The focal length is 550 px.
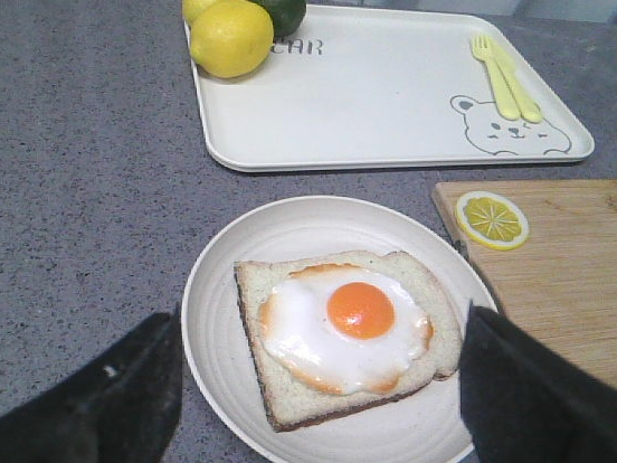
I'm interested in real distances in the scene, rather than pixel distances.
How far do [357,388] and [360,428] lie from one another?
0.080 ft

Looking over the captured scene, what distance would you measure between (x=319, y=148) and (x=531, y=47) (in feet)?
1.227

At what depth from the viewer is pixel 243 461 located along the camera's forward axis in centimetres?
29.4

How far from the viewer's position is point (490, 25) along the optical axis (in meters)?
0.662

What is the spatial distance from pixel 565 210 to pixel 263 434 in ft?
1.022

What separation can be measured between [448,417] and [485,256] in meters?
0.128

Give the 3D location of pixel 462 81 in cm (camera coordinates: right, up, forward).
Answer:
(16.6, 16.3, 58.8)

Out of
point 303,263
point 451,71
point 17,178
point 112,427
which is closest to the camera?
point 112,427

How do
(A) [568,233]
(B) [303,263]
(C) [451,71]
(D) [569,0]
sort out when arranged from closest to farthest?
(B) [303,263], (A) [568,233], (C) [451,71], (D) [569,0]

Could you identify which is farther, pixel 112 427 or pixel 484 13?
pixel 484 13

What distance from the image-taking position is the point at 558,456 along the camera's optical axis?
0.258 feet

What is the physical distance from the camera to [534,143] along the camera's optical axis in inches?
20.98

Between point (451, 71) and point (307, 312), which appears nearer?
point (307, 312)

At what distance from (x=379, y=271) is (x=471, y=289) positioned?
6.4 centimetres

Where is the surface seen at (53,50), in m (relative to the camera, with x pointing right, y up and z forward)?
(-0.229, 0.162, 0.496)

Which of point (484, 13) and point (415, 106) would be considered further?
point (484, 13)

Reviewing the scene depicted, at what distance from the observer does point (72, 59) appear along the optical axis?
19.38 inches

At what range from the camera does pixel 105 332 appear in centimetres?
32.7

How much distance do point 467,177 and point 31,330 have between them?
0.357 metres

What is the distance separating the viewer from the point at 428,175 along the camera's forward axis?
18.68 inches

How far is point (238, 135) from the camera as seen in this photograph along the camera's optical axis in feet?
1.513

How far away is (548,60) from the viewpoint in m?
0.661

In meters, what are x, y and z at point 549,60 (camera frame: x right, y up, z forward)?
(0.293, 0.207, 0.661)
